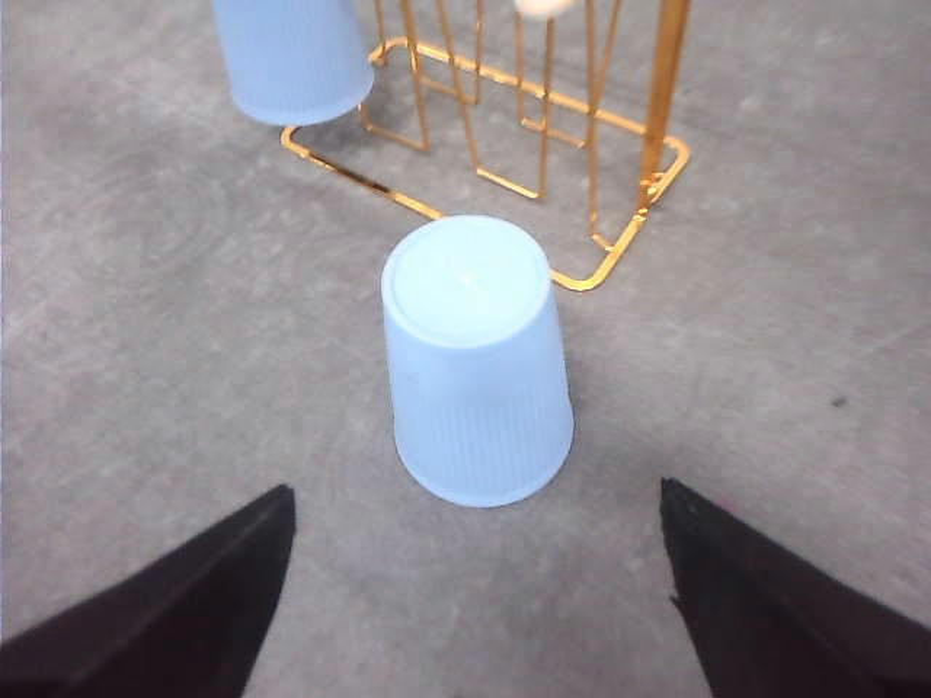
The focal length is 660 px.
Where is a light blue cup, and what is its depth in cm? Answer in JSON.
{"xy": [476, 364], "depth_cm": 21.3}
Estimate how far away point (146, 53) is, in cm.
48.1
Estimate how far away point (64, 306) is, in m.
0.358
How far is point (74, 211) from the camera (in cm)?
39.7
